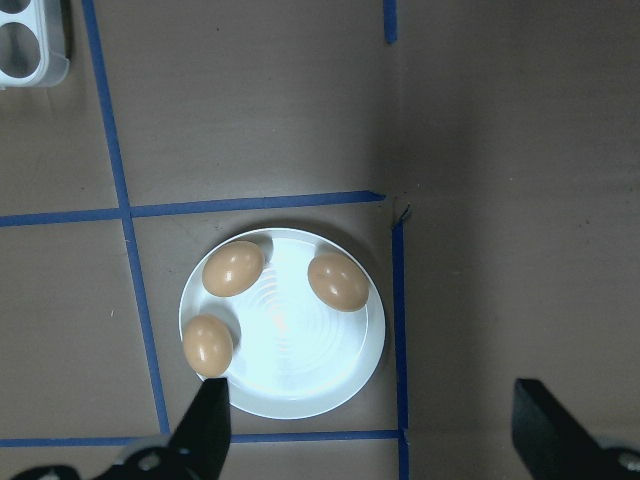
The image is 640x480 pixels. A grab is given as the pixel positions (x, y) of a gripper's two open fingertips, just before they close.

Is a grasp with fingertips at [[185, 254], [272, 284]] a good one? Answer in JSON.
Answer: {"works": true}

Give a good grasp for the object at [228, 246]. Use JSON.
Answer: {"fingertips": [[184, 268], [261, 290]]}

